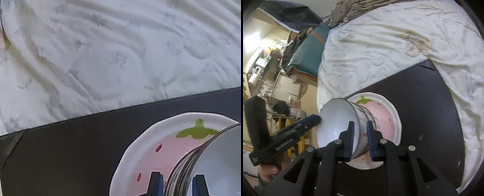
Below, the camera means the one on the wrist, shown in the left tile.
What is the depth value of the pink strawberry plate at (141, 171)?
20.7 cm
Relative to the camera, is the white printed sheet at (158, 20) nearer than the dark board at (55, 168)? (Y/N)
N
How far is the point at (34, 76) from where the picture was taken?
30.2 cm
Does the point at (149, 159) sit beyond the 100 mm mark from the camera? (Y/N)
Y
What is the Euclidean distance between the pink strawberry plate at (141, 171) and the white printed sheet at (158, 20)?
25.9 cm
